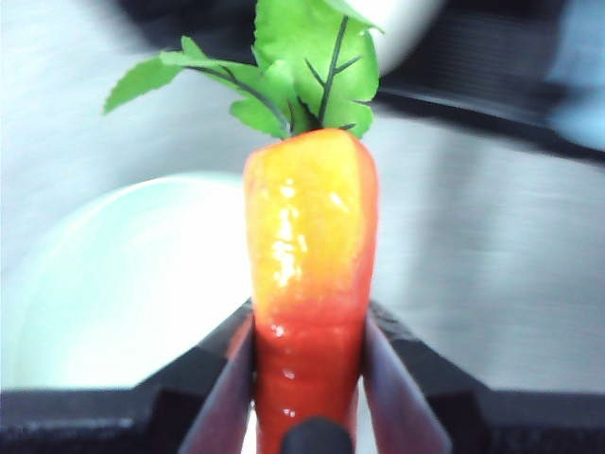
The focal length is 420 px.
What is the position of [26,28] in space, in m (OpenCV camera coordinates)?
(-0.259, -0.180, 0.388)

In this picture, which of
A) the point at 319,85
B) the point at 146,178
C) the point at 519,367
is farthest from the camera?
the point at 146,178

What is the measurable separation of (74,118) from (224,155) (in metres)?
0.135

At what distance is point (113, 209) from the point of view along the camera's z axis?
0.291 meters

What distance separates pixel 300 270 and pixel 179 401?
0.040 metres

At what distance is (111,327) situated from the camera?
25.8 centimetres

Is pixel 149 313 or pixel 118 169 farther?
pixel 118 169

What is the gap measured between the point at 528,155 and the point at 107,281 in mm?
267

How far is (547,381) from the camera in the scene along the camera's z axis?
20.0 centimetres

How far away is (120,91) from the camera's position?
140mm

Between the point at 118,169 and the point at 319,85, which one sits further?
the point at 118,169

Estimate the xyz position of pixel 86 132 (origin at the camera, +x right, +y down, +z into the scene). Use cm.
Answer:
(-16.9, -7.0, 32.3)

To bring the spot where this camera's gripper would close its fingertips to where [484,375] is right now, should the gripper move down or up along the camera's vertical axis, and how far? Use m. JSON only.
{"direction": "down", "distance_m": 0.047}

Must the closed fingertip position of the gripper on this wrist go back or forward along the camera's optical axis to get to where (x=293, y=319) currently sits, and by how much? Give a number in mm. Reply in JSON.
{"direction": "back", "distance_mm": 27}

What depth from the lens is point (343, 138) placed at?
0.363 ft

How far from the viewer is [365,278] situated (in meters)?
0.112

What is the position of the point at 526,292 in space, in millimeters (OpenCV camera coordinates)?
(110, 34, 219)

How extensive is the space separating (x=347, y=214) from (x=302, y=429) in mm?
50

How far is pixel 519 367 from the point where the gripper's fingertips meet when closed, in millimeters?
130

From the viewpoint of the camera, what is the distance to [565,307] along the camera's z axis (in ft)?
0.693

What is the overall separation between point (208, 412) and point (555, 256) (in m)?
0.204

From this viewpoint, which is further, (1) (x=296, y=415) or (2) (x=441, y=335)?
(2) (x=441, y=335)

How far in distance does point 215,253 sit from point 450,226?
0.463 ft

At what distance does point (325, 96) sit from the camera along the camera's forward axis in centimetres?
13.0

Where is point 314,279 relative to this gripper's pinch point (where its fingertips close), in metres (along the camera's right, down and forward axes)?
(0.001, -0.013, -0.029)

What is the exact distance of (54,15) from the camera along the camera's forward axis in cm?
38.7

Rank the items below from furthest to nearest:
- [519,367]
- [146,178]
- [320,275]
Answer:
1. [146,178]
2. [519,367]
3. [320,275]
